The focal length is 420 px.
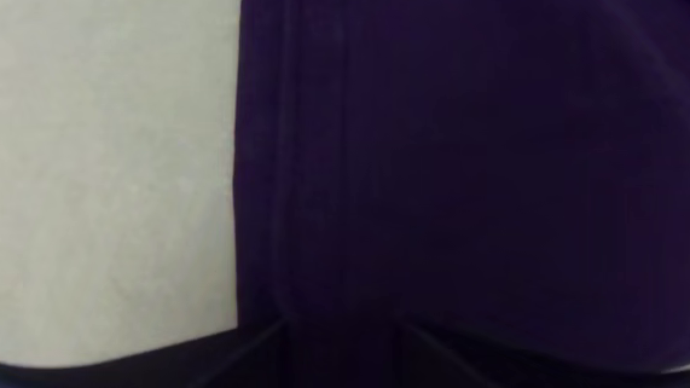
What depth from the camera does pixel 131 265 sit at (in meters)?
0.117

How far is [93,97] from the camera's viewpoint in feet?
0.400

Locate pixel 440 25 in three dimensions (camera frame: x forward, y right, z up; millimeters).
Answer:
(124, 30, 54)

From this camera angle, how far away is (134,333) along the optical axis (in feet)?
0.376

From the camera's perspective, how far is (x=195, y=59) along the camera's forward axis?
125mm

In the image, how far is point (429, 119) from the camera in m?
0.121

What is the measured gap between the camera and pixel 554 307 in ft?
0.390

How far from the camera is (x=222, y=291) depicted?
118 mm

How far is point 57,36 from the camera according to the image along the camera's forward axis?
124mm

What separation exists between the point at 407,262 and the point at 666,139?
114mm

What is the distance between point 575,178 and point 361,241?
74 millimetres

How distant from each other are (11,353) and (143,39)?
0.412 ft

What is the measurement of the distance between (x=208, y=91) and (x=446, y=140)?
0.075 metres

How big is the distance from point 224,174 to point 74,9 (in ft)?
0.313

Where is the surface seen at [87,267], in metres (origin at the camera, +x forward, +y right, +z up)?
(0.116, -0.084, -0.023)

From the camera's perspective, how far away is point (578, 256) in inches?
4.73

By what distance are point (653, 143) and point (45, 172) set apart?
22.0 centimetres

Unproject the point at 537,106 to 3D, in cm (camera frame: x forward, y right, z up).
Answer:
(12.4, 6.2, 2.9)
